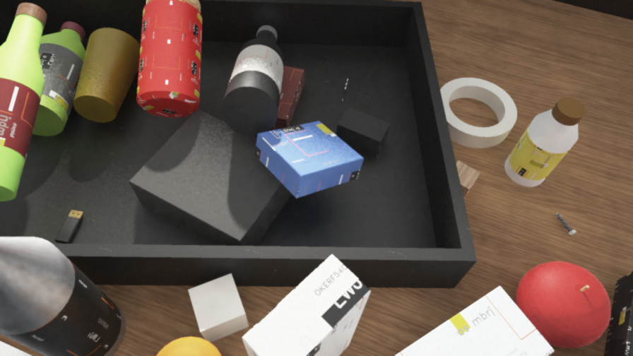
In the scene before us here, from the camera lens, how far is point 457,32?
73.1 cm

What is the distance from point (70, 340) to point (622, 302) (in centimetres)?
52.9

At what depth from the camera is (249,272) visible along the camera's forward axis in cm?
44.9

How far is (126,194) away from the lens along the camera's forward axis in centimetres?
53.6

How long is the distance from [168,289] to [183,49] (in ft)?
0.882

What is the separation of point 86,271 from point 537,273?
0.444 m

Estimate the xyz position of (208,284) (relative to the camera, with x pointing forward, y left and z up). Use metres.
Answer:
(0.438, 0.105, -0.103)

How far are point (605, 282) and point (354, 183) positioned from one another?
11.86 inches

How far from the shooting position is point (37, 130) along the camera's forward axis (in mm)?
569

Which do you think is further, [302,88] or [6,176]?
[302,88]

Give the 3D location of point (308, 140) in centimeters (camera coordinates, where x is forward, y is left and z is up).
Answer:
(48.8, 0.9, 4.0)

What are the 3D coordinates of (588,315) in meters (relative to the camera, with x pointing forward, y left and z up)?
(0.407, -0.246, -0.124)

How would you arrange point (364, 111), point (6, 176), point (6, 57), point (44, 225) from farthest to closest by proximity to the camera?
point (364, 111) > point (44, 225) > point (6, 57) > point (6, 176)

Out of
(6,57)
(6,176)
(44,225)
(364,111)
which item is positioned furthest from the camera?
(364,111)

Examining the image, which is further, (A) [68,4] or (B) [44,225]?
(A) [68,4]

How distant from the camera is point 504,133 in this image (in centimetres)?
58.8

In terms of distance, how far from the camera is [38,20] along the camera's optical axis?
20.78 inches

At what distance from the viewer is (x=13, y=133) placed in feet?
1.499

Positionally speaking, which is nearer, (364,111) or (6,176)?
(6,176)

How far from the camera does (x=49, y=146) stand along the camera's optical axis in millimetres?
570

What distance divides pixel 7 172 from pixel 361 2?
48.6cm

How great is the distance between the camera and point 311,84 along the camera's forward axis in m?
0.649

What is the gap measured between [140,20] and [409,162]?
1.443 ft
